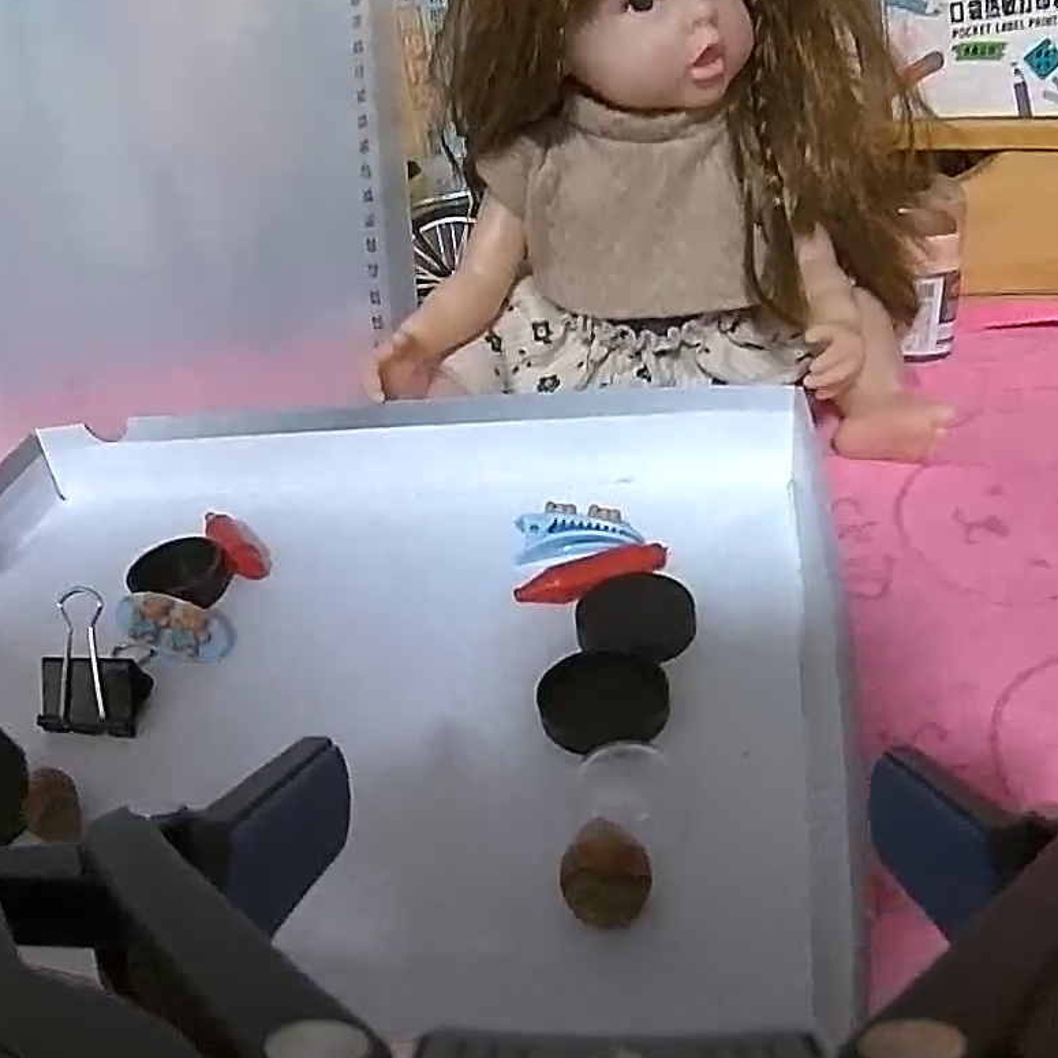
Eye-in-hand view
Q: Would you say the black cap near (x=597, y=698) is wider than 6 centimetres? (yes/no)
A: no
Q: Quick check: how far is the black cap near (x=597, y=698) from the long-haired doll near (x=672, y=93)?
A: 20.3 centimetres
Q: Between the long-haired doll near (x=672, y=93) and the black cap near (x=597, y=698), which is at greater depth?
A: the long-haired doll
